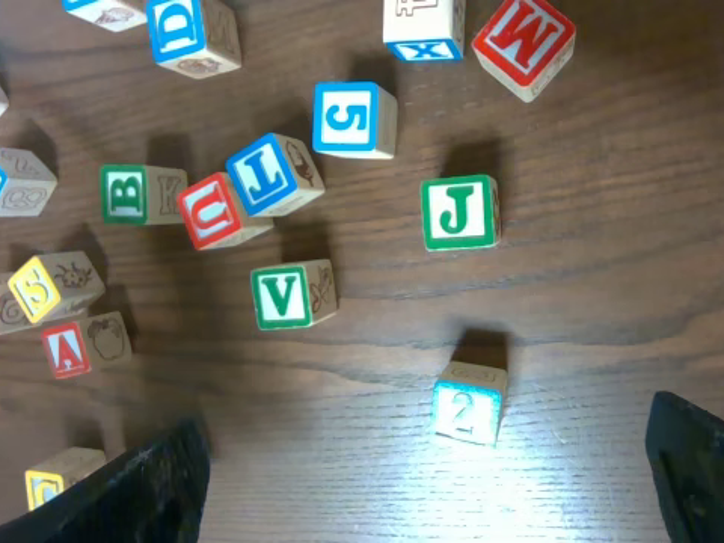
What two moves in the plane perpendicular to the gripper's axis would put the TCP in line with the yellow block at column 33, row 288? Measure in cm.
left: 21.6, down: 5.3
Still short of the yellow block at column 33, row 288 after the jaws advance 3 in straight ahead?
yep
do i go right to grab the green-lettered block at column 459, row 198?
yep
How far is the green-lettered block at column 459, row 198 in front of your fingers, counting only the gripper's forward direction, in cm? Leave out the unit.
12.7
